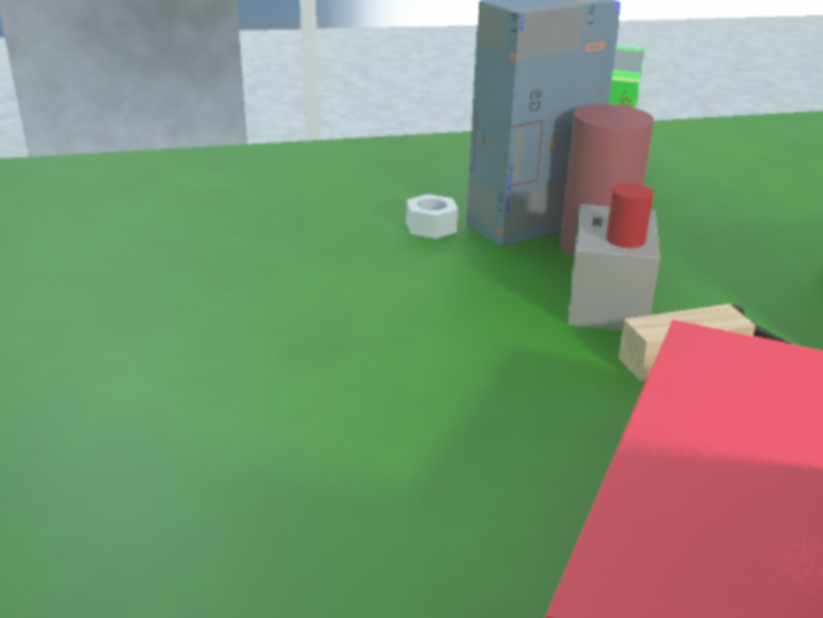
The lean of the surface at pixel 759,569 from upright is 90°.
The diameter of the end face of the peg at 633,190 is 2 cm.
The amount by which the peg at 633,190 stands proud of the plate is 3 cm.
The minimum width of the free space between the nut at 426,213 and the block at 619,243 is 9 cm.
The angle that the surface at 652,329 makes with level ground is 0°.
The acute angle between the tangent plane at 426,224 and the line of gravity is 1°.
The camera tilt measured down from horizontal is 29°.
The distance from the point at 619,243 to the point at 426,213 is 16 cm.
